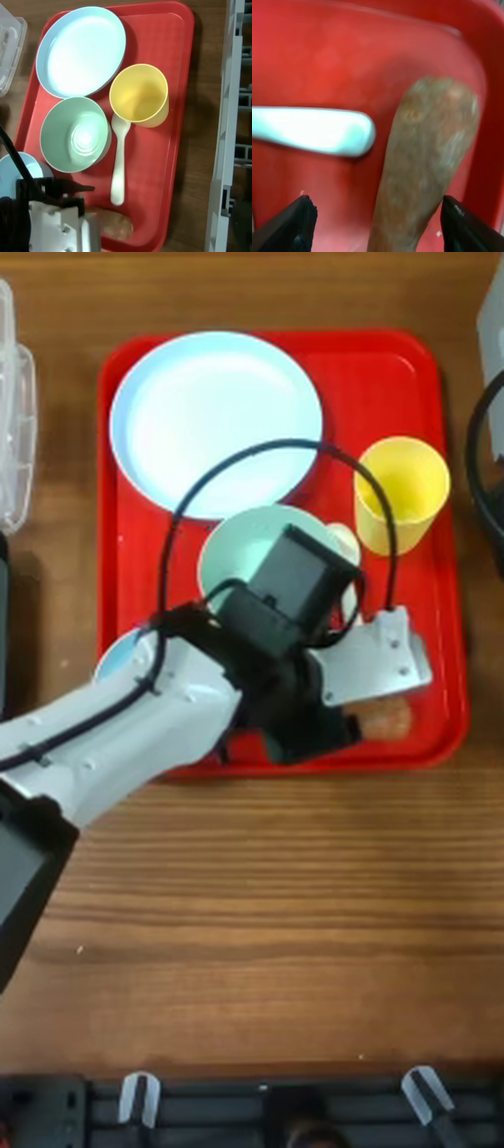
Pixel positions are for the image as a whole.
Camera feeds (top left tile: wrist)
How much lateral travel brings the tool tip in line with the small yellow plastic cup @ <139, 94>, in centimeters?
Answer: It's 2.3 centimeters to the right.
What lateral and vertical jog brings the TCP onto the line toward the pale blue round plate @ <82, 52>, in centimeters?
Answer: Approximately 8.1 centimeters to the left and 1.7 centimeters up.
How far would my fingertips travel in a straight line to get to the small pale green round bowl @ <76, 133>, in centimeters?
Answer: The gap is 30.2 centimeters.
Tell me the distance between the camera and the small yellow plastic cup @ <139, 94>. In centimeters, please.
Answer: The depth is 34.4 centimeters.
